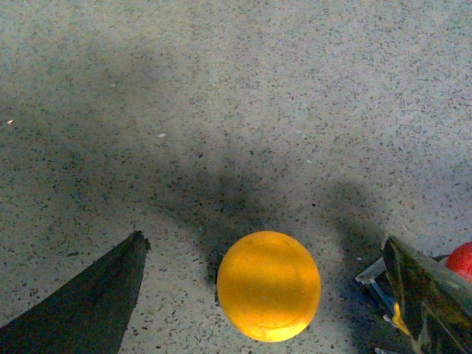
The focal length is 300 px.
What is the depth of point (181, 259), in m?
0.179
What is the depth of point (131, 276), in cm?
8.9
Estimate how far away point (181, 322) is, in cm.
16.7
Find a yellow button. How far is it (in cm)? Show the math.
Pixel: (268, 287)
Edges: (217, 286), (321, 286)
Size in pixels = 321 − 217 = 104 px
Physical size ≈ 3.8 cm
Depth = focal length × physical size ÷ size in pixels = 300 × 3.8 ÷ 104 = 11.0 cm
